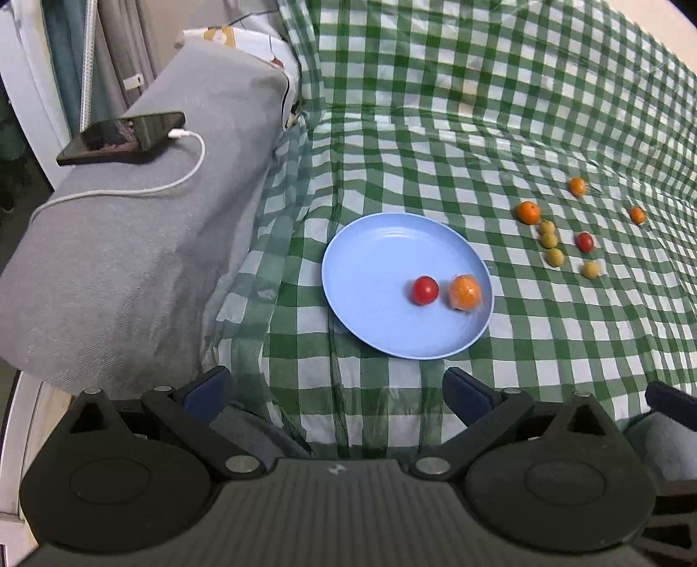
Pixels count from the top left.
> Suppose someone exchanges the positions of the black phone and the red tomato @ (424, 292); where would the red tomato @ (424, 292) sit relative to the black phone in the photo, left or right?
left
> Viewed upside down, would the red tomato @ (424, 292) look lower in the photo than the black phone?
no
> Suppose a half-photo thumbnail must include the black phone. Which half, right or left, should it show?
left
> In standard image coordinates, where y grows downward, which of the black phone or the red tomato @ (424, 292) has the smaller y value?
the black phone
